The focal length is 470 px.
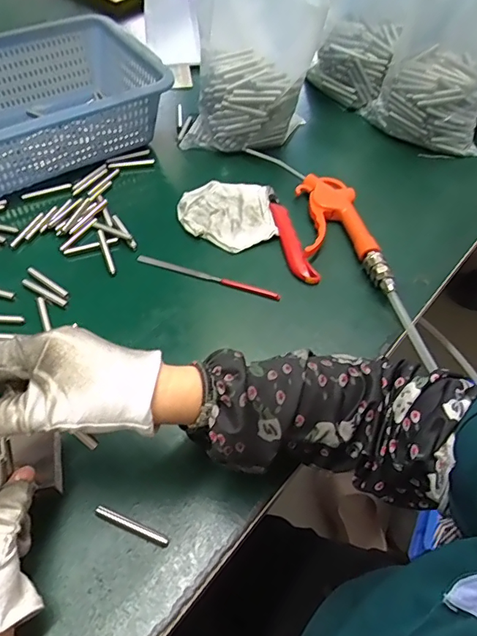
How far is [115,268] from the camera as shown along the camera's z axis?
0.50 m

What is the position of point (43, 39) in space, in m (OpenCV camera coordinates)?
(-0.268, -0.383, 0.646)

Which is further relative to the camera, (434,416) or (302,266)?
(302,266)

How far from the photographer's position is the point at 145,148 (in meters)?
0.64

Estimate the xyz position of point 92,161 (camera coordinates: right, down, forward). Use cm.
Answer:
(-18.8, -20.2, 60.5)

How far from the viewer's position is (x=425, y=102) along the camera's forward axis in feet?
2.02

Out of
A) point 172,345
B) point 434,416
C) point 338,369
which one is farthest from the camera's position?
point 172,345

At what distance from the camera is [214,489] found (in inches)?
14.67

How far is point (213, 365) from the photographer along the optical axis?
0.31 metres

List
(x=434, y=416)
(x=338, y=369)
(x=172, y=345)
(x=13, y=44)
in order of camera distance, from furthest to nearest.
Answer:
(x=13, y=44) → (x=172, y=345) → (x=338, y=369) → (x=434, y=416)

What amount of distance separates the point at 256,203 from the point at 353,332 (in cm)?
20.5

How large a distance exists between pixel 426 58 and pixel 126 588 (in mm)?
715

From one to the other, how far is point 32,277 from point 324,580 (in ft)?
1.53

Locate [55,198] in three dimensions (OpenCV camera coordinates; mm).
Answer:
(-221, -144, 568)

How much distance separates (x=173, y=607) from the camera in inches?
12.52

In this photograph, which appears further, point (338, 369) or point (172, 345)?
point (172, 345)

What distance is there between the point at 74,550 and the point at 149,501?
0.06 metres

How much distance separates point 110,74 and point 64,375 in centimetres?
56.4

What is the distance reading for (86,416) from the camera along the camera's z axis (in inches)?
10.60

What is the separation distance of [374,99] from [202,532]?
62.1 cm

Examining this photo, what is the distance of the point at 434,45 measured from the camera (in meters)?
0.63

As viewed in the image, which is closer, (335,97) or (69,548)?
(69,548)

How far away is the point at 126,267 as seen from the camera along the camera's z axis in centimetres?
50.6
